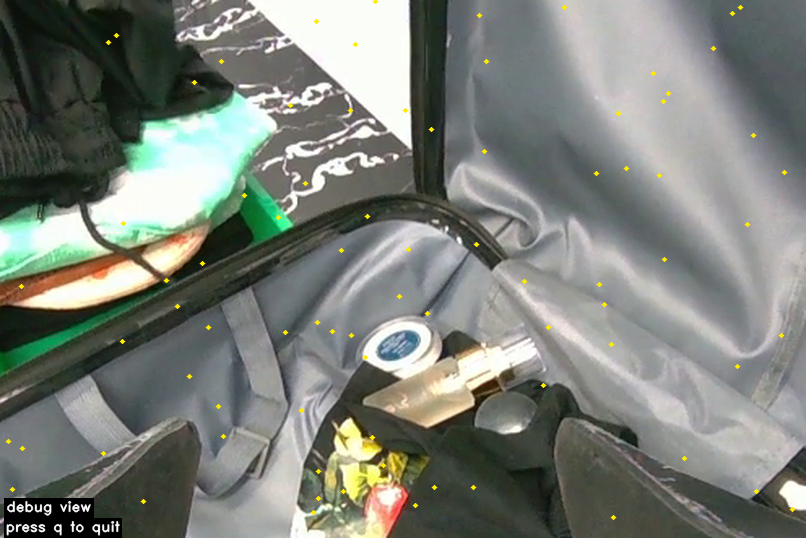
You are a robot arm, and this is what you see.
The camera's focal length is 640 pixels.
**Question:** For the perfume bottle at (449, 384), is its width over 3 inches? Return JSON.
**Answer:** {"estimate": false}

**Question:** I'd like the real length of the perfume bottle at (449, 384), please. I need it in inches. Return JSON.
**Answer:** {"estimate_in": 4.0}

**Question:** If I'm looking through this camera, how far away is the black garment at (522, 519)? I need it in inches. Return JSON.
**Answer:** {"estimate_in": 13.8}

